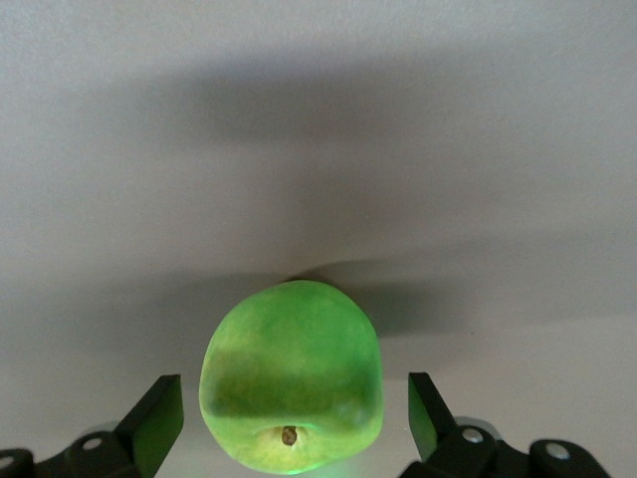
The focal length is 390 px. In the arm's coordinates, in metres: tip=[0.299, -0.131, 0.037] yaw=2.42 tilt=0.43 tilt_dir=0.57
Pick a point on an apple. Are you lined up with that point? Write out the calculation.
Apple: at (291, 385)
Spot straight below the gripper: (295, 380)
Error right in the image: about 0.003 m
Error up in the image: about 0.018 m
Image right, in the arm's axes = (cos(yaw), sin(yaw)) = (cos(2.42), sin(2.42)) = (-0.751, 0.661)
Image up, in the arm's axes = (-sin(yaw), cos(yaw)) = (-0.661, -0.751)
Move = error right * image right + error up * image up = 0.003 * (-0.751, 0.661) + 0.018 * (-0.661, -0.751) = (-0.014, -0.012) m
Goal = tip + move = (0.299, -0.131) + (-0.014, -0.012) = (0.285, -0.143) m
Distance to move = sqrt((-0.014)^2 + (-0.012)^2) = 0.018 m
Lined up (within 0.02 m)? 0.018 < 0.02, so yes
